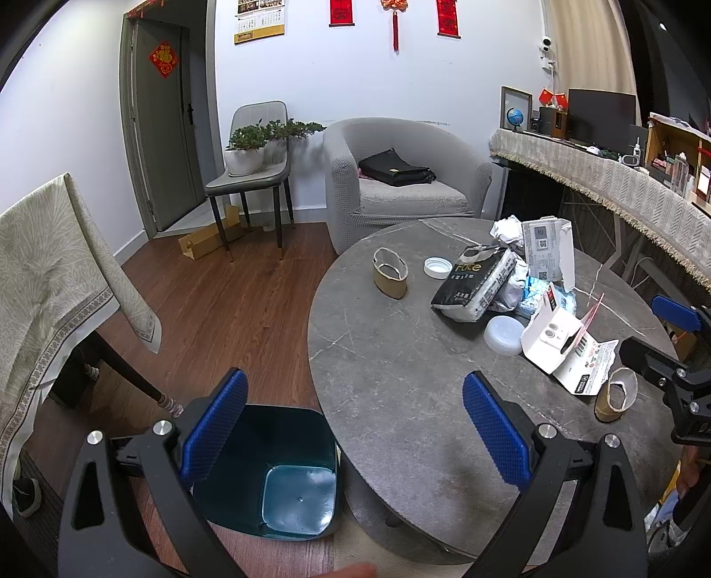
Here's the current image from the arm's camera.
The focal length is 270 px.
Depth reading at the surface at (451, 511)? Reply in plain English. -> Depth: 11 cm.
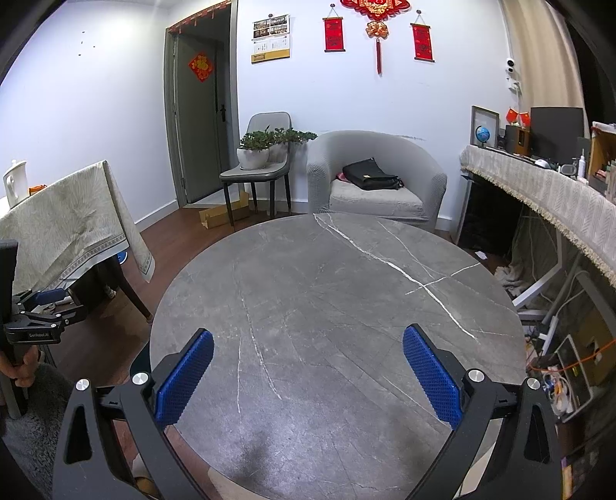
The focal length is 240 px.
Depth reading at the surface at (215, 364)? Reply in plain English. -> Depth: 19 cm.
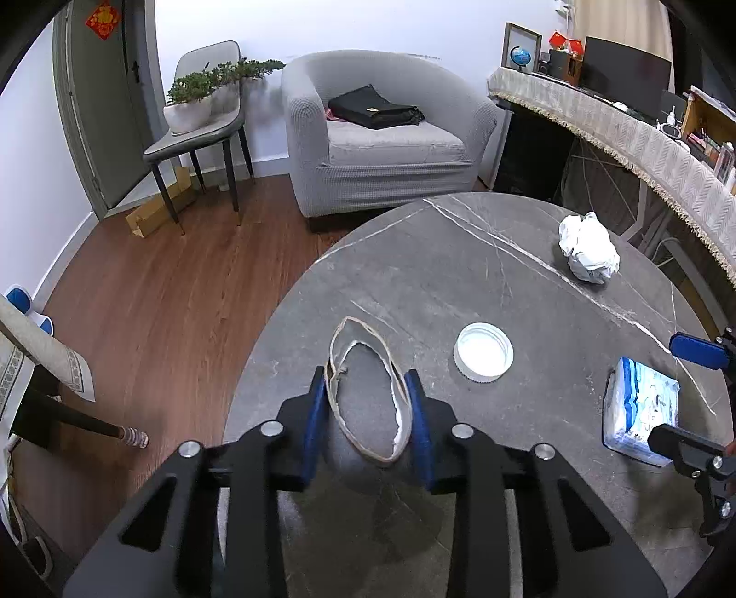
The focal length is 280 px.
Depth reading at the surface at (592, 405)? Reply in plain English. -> Depth: 12 cm.
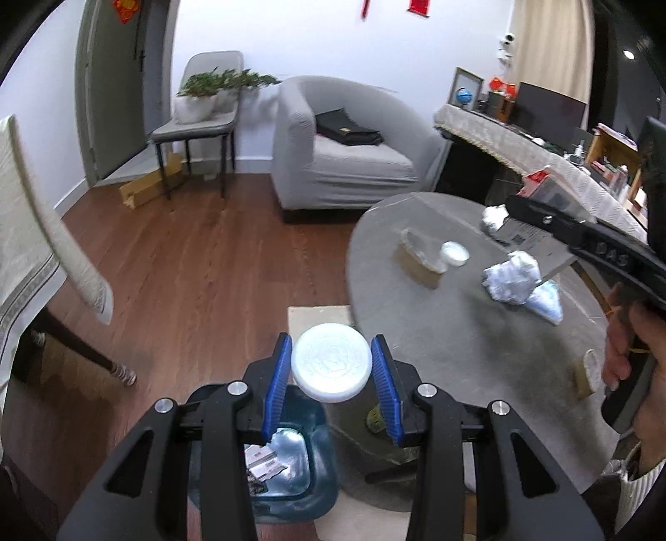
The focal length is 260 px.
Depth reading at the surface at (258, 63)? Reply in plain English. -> Depth: 102 cm.
